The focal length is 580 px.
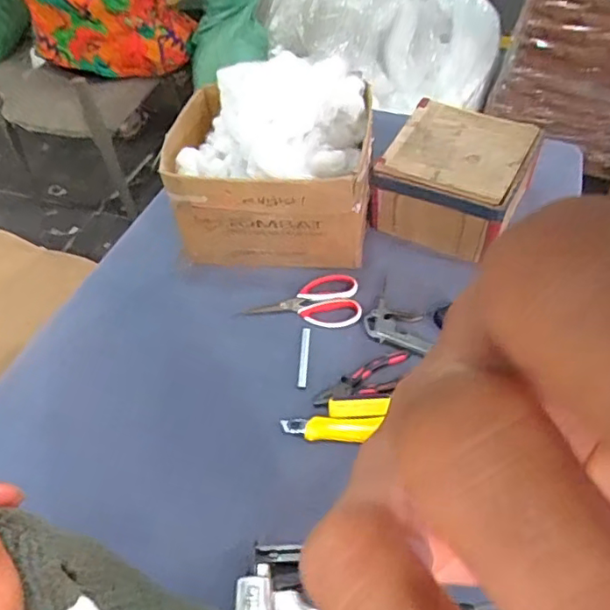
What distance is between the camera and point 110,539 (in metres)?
0.769

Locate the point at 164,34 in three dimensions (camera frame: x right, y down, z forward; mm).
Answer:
(-509, -978, 2092)

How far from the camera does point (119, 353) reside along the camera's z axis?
0.847 meters

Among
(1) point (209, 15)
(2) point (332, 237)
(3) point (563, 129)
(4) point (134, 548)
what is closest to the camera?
(4) point (134, 548)

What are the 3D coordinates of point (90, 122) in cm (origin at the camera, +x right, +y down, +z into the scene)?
(-74.9, -63.8, 202.1)

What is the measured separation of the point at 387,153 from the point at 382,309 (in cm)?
25.2

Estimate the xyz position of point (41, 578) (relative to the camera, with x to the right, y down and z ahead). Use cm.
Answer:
(-12.2, 12.7, 26.8)

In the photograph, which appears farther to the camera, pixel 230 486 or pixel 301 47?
pixel 301 47

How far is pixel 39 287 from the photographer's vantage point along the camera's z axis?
1.942m

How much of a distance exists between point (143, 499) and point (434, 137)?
2.292 feet

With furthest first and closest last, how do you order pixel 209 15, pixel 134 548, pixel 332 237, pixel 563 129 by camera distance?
pixel 209 15
pixel 563 129
pixel 332 237
pixel 134 548

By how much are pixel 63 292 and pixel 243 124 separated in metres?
1.297

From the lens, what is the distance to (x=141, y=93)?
2.001m

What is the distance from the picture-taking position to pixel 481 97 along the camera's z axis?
188.0cm

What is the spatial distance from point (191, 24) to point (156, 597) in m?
2.240

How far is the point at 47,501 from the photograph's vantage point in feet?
2.520

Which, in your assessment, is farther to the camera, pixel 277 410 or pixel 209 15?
pixel 209 15

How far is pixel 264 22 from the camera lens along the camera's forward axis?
7.021ft

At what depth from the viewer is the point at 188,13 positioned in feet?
6.999

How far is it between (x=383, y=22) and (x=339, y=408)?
1504 mm

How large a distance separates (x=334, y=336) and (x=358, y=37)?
1326 millimetres

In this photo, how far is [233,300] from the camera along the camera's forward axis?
3.052 feet

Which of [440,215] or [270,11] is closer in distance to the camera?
[440,215]
